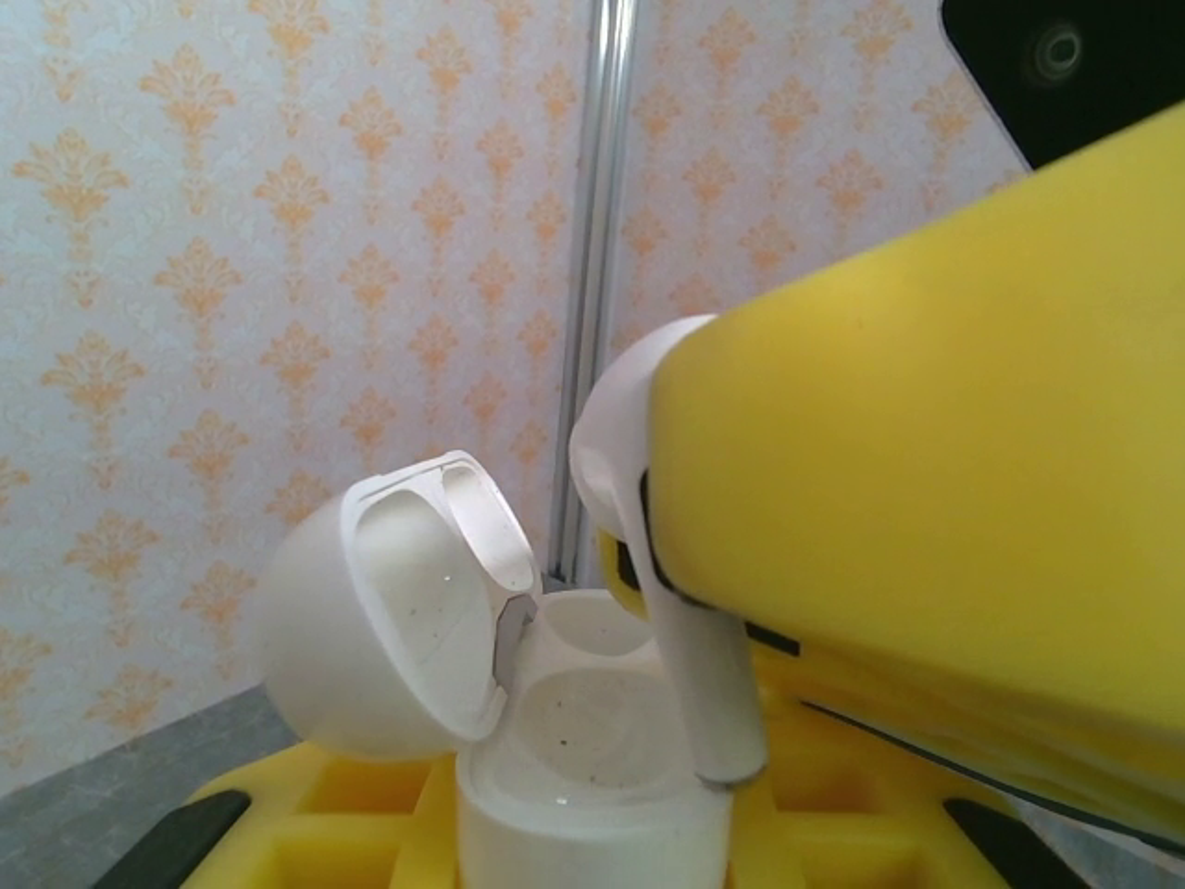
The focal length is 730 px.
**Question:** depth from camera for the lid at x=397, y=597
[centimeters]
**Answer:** 6.3 centimeters

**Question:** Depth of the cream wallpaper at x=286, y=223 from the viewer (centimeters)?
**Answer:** 55.0 centimeters

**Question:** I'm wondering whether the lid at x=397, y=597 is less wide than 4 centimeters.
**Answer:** yes

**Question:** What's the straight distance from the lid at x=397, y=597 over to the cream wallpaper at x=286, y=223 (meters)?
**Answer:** 0.561 meters

